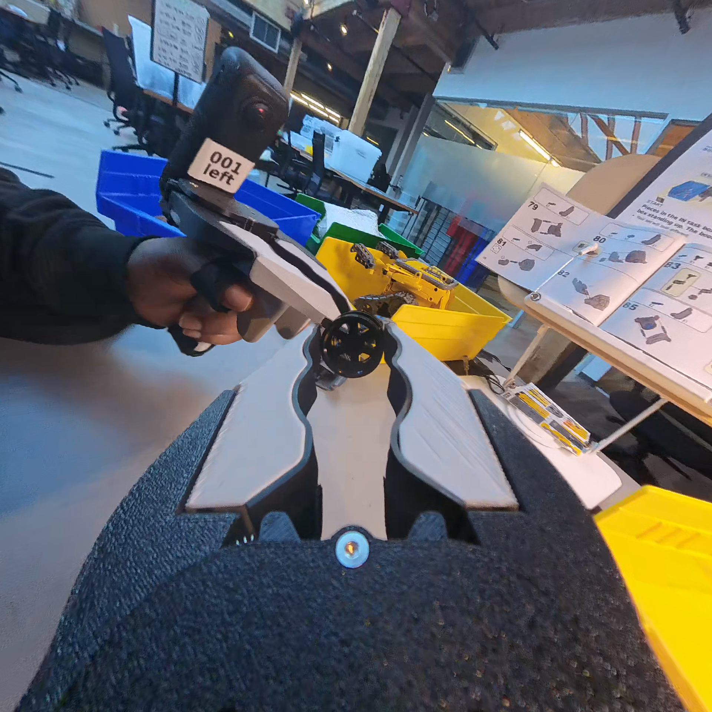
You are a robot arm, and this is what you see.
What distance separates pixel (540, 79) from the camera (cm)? Looking through the camera, pixel (540, 79) is about 368.2 centimetres away.
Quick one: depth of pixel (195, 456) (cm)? From where the picture was taken, pixel (195, 456) is about 7.2 centimetres away.
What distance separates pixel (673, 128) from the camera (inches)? The distance from the camera to pixel (673, 128) is 112.9 inches.
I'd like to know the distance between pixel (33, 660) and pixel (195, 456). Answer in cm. Between pixel (33, 660) and pixel (195, 456), the distance is 14.6 centimetres.
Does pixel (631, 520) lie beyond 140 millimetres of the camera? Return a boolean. True
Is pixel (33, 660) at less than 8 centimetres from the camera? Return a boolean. False
